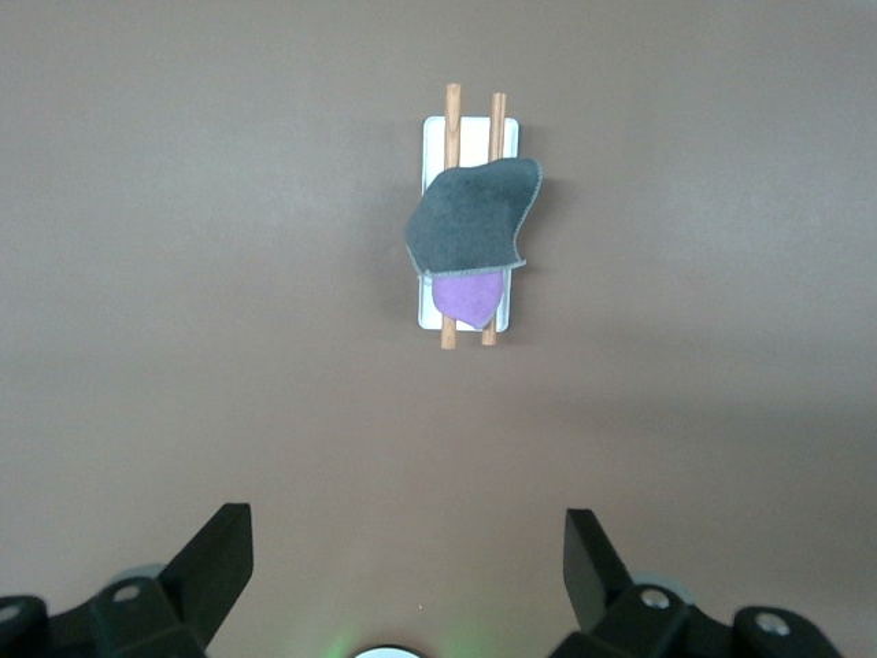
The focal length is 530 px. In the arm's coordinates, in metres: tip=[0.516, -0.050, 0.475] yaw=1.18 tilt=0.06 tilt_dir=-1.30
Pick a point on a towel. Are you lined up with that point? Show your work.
Towel: pixel (473, 221)
Going straight down, the gripper lands at: (454, 336)
Gap right in the picture ≈ 0.024 m
Gap up in the picture ≈ 0.123 m
Picture right, in the arm's axes = (cos(yaw), sin(yaw)) = (cos(1.18), sin(1.18)) = (0.381, 0.925)
Picture up, in the arm's axes = (-sin(yaw), cos(yaw)) = (-0.925, 0.381)
Move = gap right × picture right + gap up × picture up = 0.024 × (0.381, 0.925) + 0.123 × (-0.925, 0.381) = (-0.105, 0.069) m
Target = tip + move = (0.516, -0.050) + (-0.105, 0.069) = (0.411, 0.019) m
Distance to move = √((-0.105)² + 0.069²) = 0.126 m
Lined up (within 0.02 m)? 0.126 ≥ 0.02, so no
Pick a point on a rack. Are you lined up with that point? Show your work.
Rack: pixel (454, 130)
Going straight down, the gripper lands at: (454, 336)
Gap right in the picture ≈ 0.008 m
Gap up in the picture ≈ 0.203 m
Picture right, in the arm's axes = (cos(yaw), sin(yaw)) = (cos(1.18), sin(1.18)) = (0.381, 0.925)
Picture up, in the arm's axes = (-sin(yaw), cos(yaw)) = (-0.925, 0.381)
Move = gap right × picture right + gap up × picture up = 0.008 × (0.381, 0.925) + 0.203 × (-0.925, 0.381) = (-0.185, 0.085) m
Target = tip + move = (0.516, -0.050) + (-0.185, 0.085) = (0.331, 0.035) m
Distance to move = √((-0.185)² + 0.085²) = 0.204 m
Lined up (within 0.02 m)? 0.204 ≥ 0.02, so no
